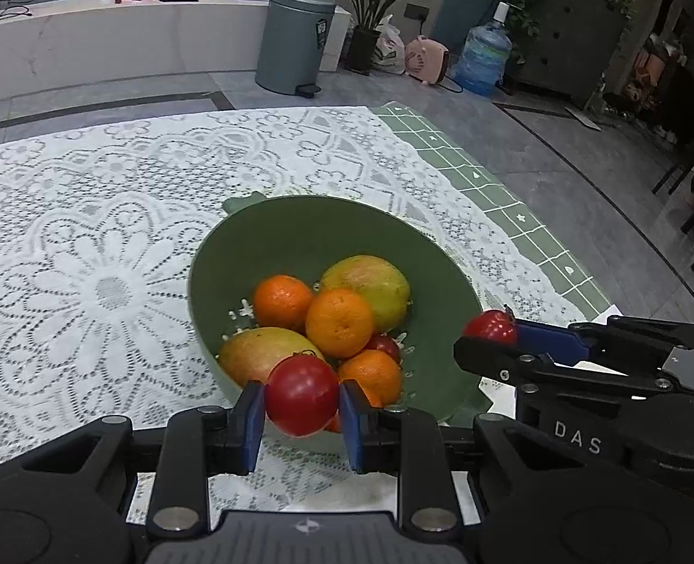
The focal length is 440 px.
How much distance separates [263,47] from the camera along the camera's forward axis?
1545 mm

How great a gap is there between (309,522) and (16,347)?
0.313 meters

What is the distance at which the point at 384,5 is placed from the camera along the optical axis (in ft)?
5.914

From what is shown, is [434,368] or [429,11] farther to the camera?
[429,11]

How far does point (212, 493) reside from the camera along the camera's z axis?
0.244 meters

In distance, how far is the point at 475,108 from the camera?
2158mm

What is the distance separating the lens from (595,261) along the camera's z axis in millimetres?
1453

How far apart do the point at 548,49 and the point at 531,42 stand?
0.743 feet

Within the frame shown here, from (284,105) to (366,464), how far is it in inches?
64.22

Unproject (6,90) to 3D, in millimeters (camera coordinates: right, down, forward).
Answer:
(-1232, -721, 1140)

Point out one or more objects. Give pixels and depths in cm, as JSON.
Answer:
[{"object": "green bowl", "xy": [428, 271], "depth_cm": 34.3}]

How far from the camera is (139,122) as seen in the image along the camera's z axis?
0.495m

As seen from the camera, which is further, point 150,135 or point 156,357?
point 150,135

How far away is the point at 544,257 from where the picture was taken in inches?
21.10

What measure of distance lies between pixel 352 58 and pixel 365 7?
0.272 metres

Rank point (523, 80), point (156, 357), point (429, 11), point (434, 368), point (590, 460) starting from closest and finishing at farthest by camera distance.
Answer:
point (590, 460)
point (156, 357)
point (434, 368)
point (429, 11)
point (523, 80)

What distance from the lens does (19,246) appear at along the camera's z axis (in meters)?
0.318

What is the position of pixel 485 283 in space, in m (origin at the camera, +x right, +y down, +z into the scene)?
(0.151, 0.001, 0.462)
